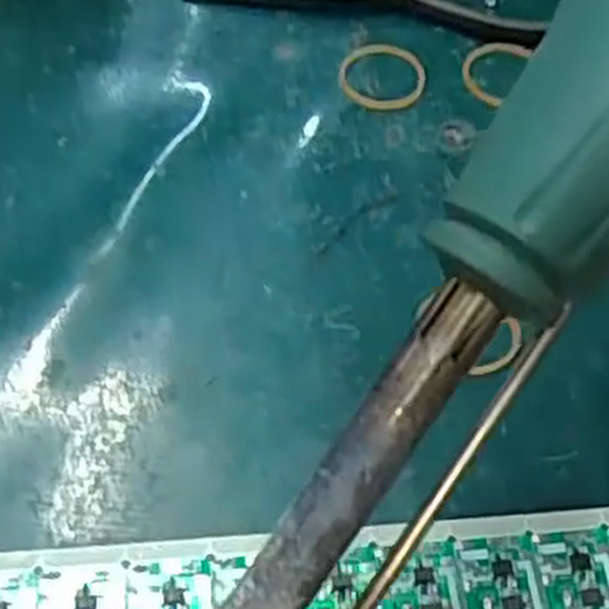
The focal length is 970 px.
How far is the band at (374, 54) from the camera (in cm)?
33.0
